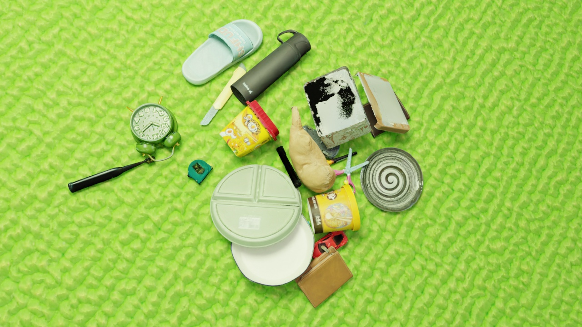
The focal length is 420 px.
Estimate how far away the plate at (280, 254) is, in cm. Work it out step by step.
Edge pixels: (237, 266), (314, 237)
True size ≈ 20.4 cm
Apparent size = sqrt((314 - 237)^2 + (266 - 237)^2) = 82 px
Distance from the camera = focal length * true size / apparent size = 420 * 20.4 / 82 = 104.5 cm
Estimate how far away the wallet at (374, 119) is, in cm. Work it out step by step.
Edge pixels: (371, 132), (408, 112)
True size ≈ 11.9 cm
Apparent size = sqrt((408 - 371)^2 + (132 - 112)^2) = 42 px
Distance from the camera = focal length * true size / apparent size = 420 * 11.9 / 42 = 119.0 cm
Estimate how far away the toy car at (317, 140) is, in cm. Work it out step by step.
Edge pixels: (302, 127), (338, 150)
True size ≈ 11.6 cm
Apparent size = sqrt((338 - 302)^2 + (150 - 127)^2) = 43 px
Distance from the camera = focal length * true size / apparent size = 420 * 11.6 / 43 = 113.3 cm
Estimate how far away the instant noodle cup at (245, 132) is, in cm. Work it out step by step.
Edge pixels: (228, 146), (268, 116)
True size ≈ 12.7 cm
Apparent size = sqrt((268 - 228)^2 + (146 - 116)^2) = 50 px
Distance from the camera = focal length * true size / apparent size = 420 * 12.7 / 50 = 106.7 cm
